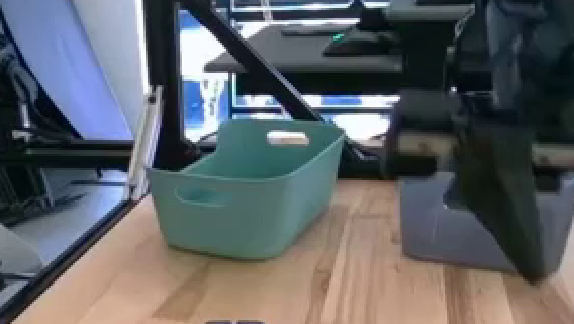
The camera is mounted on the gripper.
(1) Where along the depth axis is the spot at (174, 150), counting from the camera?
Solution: 31.5 inches
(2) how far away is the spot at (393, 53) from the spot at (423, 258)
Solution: 27.8 inches
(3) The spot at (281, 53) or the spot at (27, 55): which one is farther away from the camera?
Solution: The spot at (27, 55)
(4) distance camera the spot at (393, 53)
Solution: 48.4 inches
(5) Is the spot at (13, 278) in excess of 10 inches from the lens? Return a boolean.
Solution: True
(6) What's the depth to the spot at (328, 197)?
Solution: 25.5 inches
